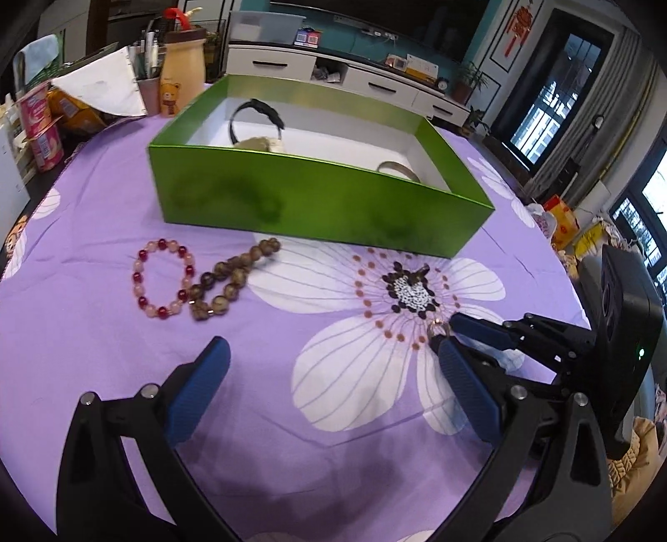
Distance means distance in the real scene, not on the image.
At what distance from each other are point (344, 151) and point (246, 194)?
0.193 meters

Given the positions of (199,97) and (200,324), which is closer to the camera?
(200,324)

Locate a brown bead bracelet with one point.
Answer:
(231, 277)

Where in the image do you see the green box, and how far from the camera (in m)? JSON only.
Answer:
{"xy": [317, 209], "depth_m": 0.183}

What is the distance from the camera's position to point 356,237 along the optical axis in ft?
0.692

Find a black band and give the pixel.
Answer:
(259, 115)

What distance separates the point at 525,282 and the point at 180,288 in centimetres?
38.1

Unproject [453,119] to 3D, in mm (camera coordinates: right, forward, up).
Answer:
(1094, 1867, 1324)

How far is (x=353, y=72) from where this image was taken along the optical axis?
4.742 ft

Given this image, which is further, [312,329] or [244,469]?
[312,329]

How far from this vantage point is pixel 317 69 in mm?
1442

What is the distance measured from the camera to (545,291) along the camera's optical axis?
27.9 cm

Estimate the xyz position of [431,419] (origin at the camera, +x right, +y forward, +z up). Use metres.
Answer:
(0.068, 0.145, -0.108)

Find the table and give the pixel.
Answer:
(104, 334)

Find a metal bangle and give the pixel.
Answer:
(398, 169)

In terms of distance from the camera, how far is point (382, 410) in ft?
0.469

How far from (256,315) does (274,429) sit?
73mm

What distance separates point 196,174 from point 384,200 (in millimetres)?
134

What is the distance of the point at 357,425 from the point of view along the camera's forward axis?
0.438ft

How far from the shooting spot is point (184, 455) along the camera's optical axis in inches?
3.69

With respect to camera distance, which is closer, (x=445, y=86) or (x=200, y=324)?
(x=200, y=324)

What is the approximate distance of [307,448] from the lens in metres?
0.118
